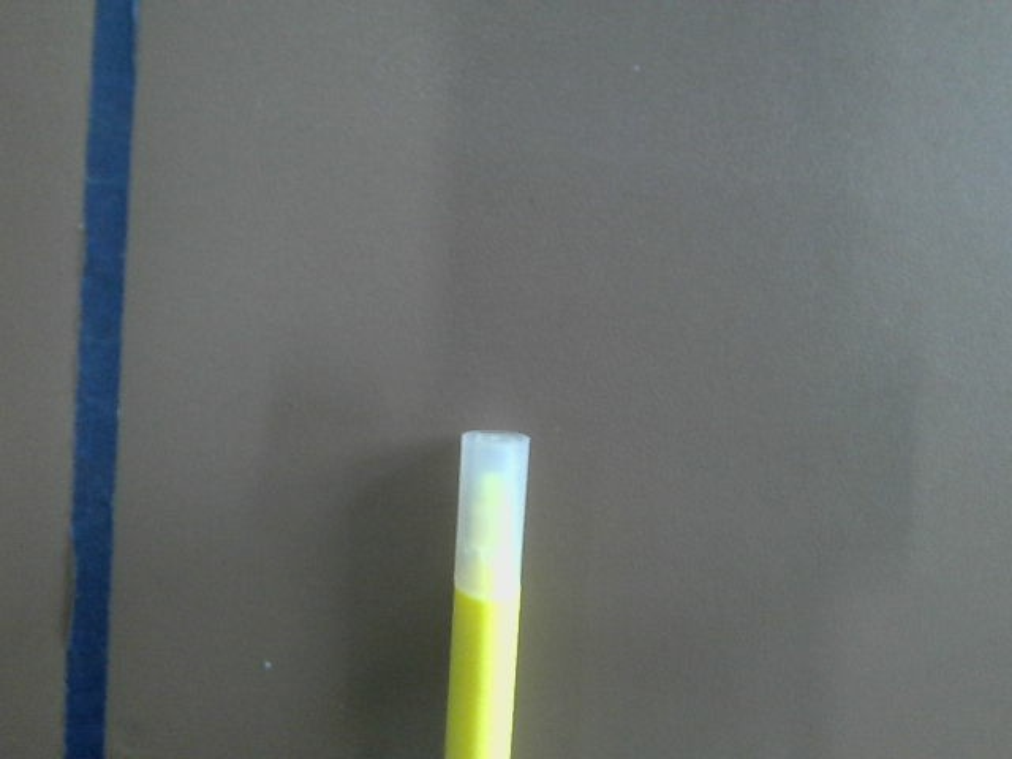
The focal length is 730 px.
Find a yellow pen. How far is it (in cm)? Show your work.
Pixel: (494, 457)
Edge pixels: (455, 594), (519, 597)
Apparent span = √((519 − 455)² + (597 − 594)²) = 64 px
Physical span ≈ 1.5 cm
Depth = focal length × physical span / apparent span = 730 × 1.5 / 64 = 17.1 cm
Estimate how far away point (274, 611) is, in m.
0.18
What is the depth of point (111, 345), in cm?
16.9
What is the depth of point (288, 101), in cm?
16.5
